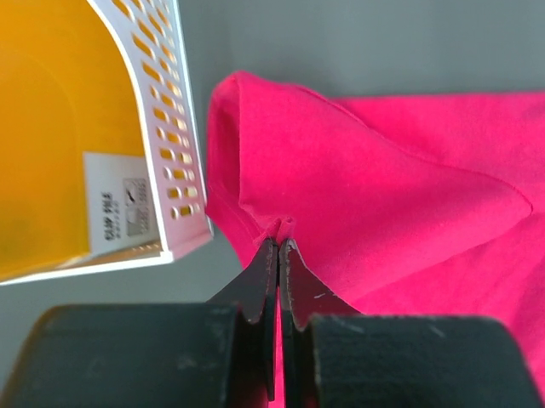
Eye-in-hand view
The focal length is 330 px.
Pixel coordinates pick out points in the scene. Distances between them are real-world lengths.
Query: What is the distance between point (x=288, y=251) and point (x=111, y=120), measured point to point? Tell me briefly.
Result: roughly 0.148 meters
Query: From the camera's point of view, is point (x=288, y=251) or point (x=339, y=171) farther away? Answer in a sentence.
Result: My answer is point (x=339, y=171).
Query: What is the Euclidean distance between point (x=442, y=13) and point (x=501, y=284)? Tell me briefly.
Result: About 0.212 meters.
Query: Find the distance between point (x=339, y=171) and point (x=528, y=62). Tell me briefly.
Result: 0.159 meters or so.
